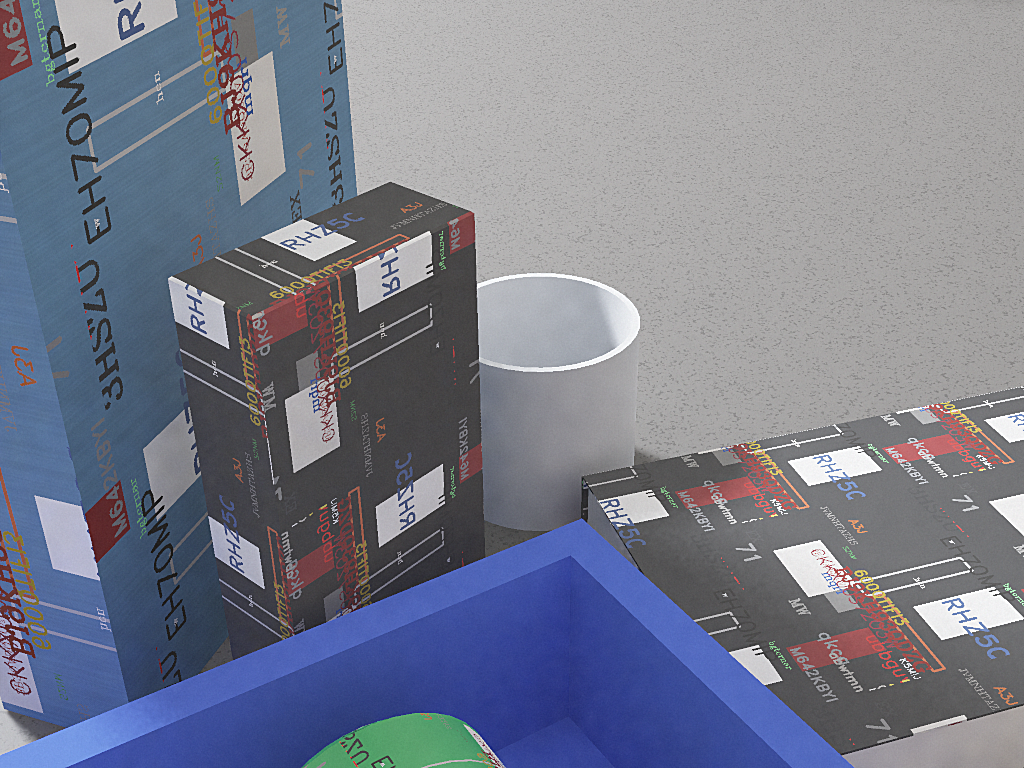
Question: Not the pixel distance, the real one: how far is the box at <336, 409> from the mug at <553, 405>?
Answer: 14.9 centimetres

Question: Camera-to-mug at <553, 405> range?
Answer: 52.1 centimetres

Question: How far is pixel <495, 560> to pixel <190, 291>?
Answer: 12.9 centimetres

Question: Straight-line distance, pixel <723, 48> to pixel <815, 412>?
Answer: 54.1 centimetres

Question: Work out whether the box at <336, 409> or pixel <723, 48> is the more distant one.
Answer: Pixel <723, 48>

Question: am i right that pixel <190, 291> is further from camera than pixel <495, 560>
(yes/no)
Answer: No

